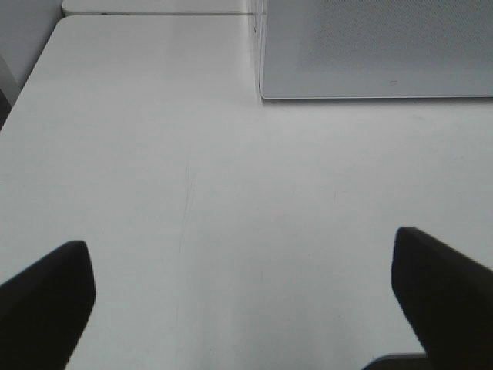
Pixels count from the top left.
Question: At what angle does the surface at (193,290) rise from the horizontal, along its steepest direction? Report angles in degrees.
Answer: 0°.

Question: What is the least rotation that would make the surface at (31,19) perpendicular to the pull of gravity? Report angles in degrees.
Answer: 87°.

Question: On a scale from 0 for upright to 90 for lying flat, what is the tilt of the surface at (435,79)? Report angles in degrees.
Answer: 2°.

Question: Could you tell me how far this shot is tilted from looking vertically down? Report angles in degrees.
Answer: 37°.

